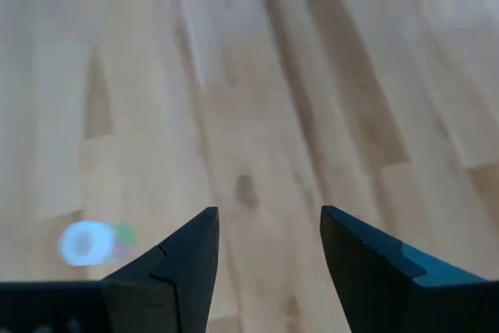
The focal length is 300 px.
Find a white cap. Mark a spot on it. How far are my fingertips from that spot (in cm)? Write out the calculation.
Where the fingertips would meet: pixel (275, 217), depth ≈ 10.9 cm
White cap: pixel (87, 240), depth ≈ 21.8 cm
Ahead = object depth - fingertip depth = 21.8 - 10.9 = 10.9 cm
Right of the fingertips ≈ -12.7 cm
Down from the fingertips ≈ 3.6 cm
Total distance = sqrt(ahead^2 + right^2 + down^2) = sqrt(10.9^2 + (-12.7)^2 + 3.6^2) = 17.1 cm
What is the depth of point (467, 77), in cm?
28.7
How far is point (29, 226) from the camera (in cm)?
28.0
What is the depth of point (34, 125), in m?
0.307
